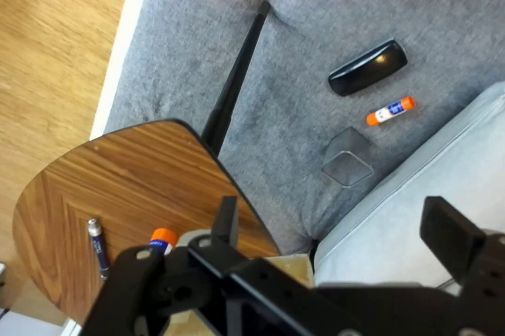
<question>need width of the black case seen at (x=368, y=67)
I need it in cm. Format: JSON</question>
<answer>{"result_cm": 6.0}</answer>
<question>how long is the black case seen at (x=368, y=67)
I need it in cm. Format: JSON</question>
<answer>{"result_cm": 15.4}</answer>
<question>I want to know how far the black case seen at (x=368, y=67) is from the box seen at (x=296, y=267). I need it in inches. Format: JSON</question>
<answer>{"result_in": 18.3}</answer>
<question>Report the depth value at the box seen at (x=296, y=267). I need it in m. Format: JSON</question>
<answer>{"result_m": 0.379}</answer>
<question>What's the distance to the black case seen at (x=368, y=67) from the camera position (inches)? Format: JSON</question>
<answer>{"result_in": 26.7}</answer>
